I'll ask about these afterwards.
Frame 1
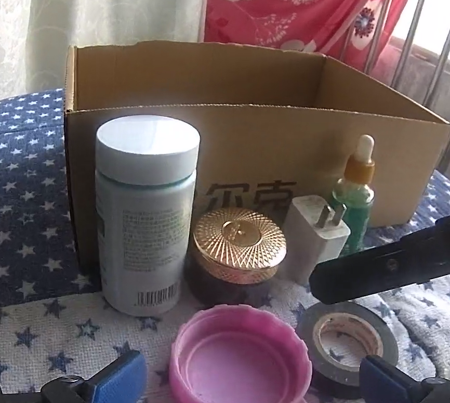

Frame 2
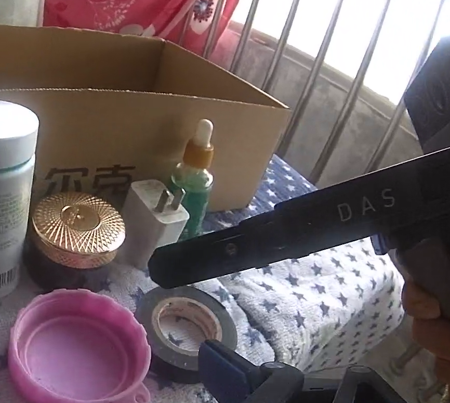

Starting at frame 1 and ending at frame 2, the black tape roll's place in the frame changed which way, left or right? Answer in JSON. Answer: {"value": "left"}
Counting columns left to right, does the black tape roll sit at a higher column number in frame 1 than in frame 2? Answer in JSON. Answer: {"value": "yes"}
